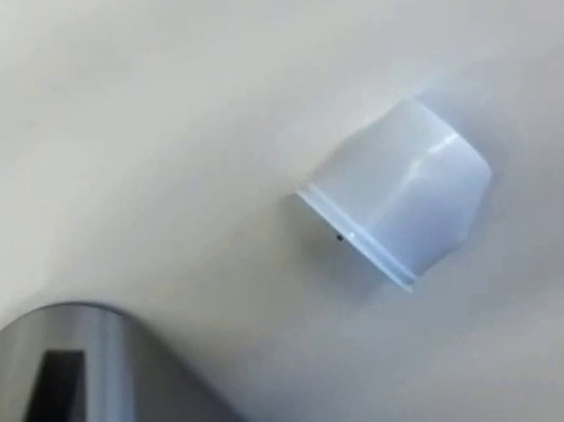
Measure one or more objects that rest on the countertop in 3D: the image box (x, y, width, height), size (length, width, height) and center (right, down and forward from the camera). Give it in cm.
white plastic cup: [298, 100, 194, 190]; [5.3, 3.5, 4.4]; [3.7, -0.7, 30.6] cm

